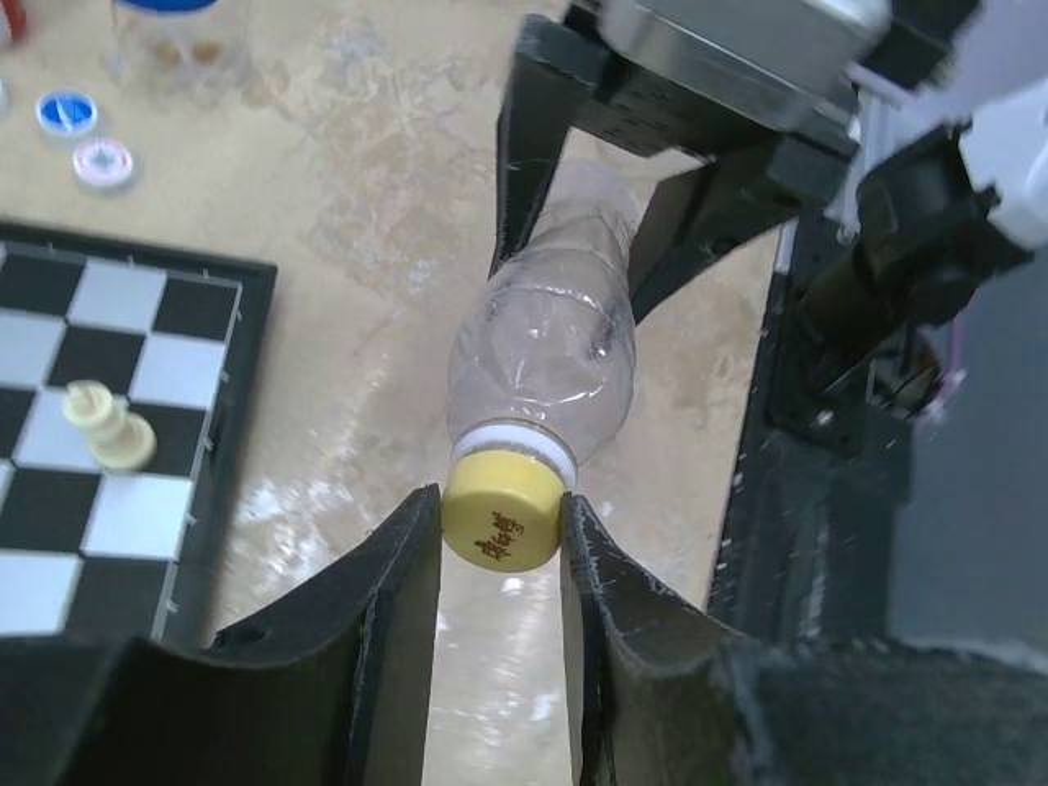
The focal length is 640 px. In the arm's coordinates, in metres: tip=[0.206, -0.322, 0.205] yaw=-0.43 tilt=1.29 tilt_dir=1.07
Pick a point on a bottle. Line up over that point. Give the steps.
Bottle: at (544, 352)
Going straight down, the gripper lands at: (499, 503)
Error right in the image ≈ 0.010 m
Error up in the image ≈ 0.040 m
Image right, in the arm's axes = (cos(yaw), sin(yaw)) = (cos(-0.43), sin(-0.43)) = (0.909, -0.417)
Image up, in the arm's axes = (-sin(yaw), cos(yaw)) = (0.417, 0.909)
Move = error right * image right + error up * image up = 0.010 * (0.909, -0.417) + 0.040 * (0.417, 0.909) = (0.026, 0.032) m
New position = tip + move = (0.206, -0.322) + (0.026, 0.032) = (0.232, -0.290) m
Distance to move = sqrt(0.026^2 + 0.032^2) = 0.041 m
Lined up already (within 0.02 m)? 0.041 >= 0.02, so no
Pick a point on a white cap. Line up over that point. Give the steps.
White cap: at (103, 162)
Going straight down, the gripper lands at: (499, 503)
Error right in the image ≈ -0.192 m
Error up in the image ≈ 0.224 m
Image right, in the arm's axes = (cos(yaw), sin(yaw)) = (cos(-0.43), sin(-0.43)) = (0.909, -0.417)
Image up, in the arm's axes = (-sin(yaw), cos(yaw)) = (0.417, 0.909)
Move = error right * image right + error up * image up = -0.192 * (0.909, -0.417) + 0.224 * (0.417, 0.909) = (-0.081, 0.284) m
New position = tip + move = (0.206, -0.322) + (-0.081, 0.284) = (0.125, -0.038) m
Distance to move = sqrt((-0.081)^2 + 0.284^2) = 0.295 m
Lined up already (within 0.02 m)? 0.295 >= 0.02, so no
